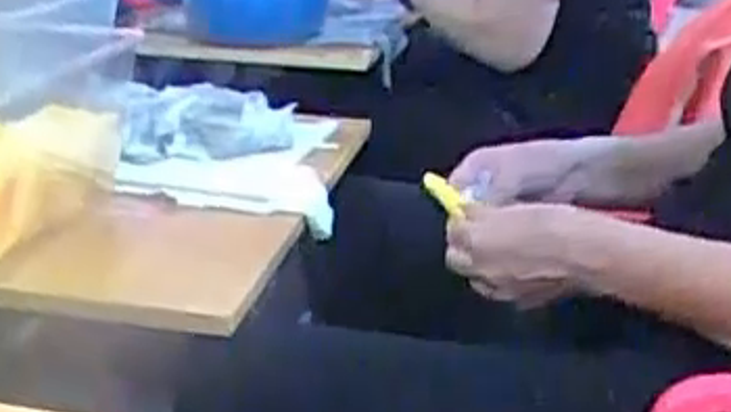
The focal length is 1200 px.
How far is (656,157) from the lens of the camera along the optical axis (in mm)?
1123

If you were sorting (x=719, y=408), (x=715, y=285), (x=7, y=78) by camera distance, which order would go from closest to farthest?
(x=719, y=408)
(x=715, y=285)
(x=7, y=78)

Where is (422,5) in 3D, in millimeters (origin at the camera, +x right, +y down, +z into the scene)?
(77, -271, 1622)

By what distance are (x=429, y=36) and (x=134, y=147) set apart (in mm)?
613

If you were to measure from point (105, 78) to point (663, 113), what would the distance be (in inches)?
29.27

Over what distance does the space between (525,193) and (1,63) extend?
51.5cm

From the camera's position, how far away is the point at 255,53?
147.2 cm

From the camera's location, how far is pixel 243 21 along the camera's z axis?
1.585 m

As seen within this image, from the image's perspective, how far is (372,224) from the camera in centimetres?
107.5

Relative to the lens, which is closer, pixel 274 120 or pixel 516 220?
pixel 516 220

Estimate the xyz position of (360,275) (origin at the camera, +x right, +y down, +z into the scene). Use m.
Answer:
(-0.005, 0.062, 1.086)

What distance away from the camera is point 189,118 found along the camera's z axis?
116.1cm

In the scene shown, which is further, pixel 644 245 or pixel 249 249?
pixel 249 249

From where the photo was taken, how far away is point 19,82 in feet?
3.814

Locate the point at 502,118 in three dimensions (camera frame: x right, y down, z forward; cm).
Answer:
(20.4, -13.3, 182.9)

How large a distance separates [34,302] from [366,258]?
0.331 metres

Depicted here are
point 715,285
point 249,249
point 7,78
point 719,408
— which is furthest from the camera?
point 7,78

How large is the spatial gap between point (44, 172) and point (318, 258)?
10.04 inches

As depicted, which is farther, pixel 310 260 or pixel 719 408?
pixel 310 260

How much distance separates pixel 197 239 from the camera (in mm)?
1039

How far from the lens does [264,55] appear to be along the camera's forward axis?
4.805ft

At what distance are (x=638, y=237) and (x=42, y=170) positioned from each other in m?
0.471

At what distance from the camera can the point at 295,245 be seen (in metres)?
1.052
